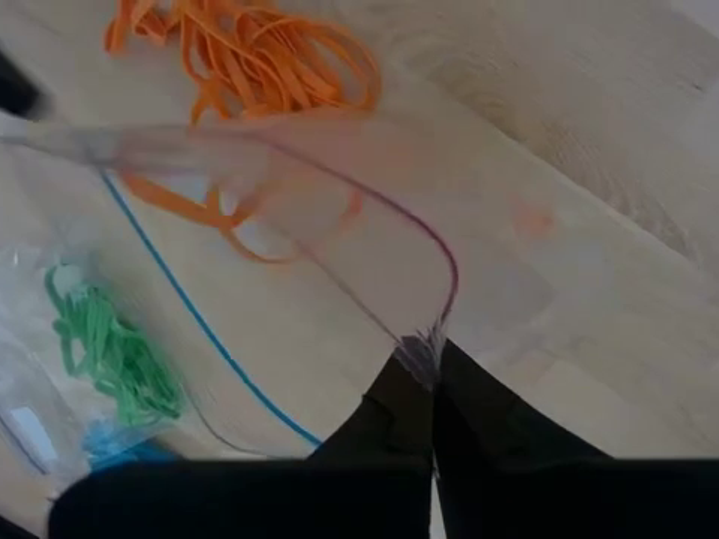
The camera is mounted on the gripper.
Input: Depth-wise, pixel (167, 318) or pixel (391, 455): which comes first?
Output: pixel (391, 455)
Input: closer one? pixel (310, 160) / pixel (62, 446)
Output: pixel (310, 160)
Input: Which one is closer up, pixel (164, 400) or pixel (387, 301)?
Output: pixel (387, 301)
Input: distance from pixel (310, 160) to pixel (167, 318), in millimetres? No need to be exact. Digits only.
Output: 152
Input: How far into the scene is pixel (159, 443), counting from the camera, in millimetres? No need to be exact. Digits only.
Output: 375
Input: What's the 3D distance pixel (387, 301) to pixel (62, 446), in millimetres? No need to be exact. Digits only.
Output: 308
